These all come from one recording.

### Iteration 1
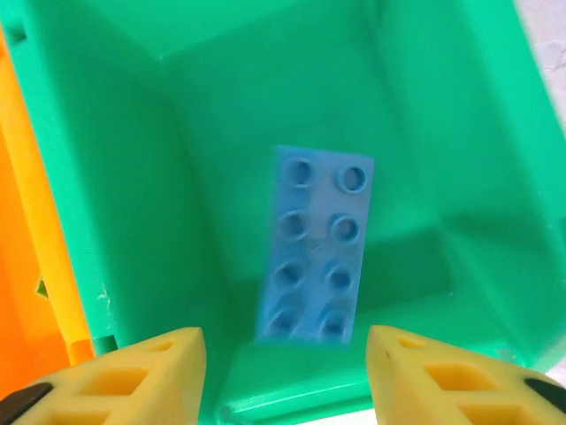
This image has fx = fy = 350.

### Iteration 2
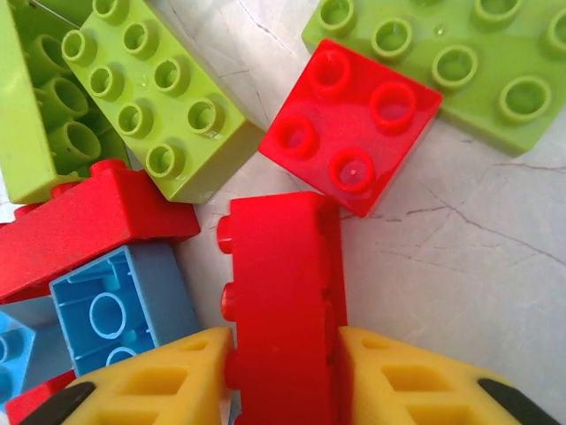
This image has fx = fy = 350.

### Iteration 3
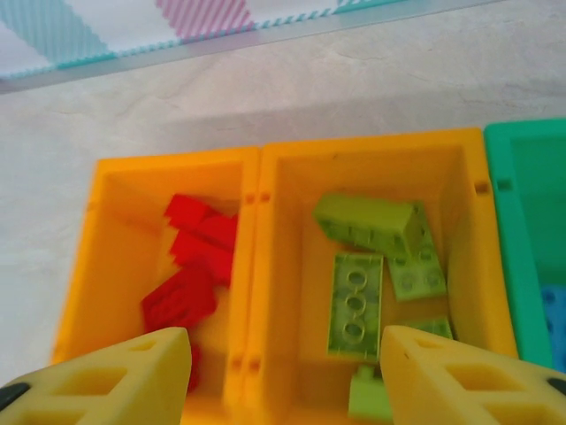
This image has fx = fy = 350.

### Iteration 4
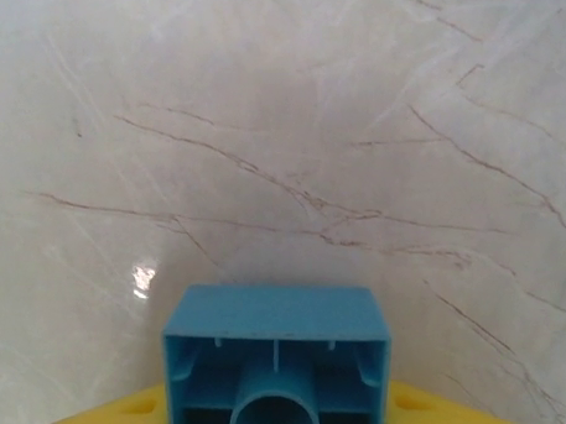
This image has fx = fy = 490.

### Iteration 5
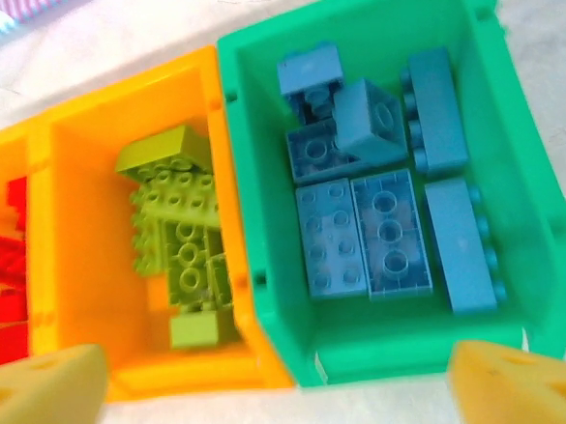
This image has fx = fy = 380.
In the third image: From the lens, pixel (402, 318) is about 22 cm away.
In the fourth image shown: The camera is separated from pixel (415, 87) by 8 cm.
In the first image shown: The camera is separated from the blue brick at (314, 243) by 13 cm.
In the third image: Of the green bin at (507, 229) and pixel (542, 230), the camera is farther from pixel (542, 230).
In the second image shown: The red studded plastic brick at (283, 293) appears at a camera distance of 7 cm.
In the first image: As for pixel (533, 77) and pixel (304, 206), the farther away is pixel (304, 206).
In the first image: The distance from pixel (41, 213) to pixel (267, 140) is 9 cm.
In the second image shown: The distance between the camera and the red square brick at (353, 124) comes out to 8 cm.
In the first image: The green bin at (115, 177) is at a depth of 11 cm.
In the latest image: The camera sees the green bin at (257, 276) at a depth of 16 cm.
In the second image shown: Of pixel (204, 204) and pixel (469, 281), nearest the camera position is pixel (469, 281).
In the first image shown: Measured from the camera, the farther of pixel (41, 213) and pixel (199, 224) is pixel (199, 224).
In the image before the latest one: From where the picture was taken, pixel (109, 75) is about 8 cm away.
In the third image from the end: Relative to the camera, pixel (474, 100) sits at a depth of 26 cm.
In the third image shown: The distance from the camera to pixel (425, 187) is 22 cm.
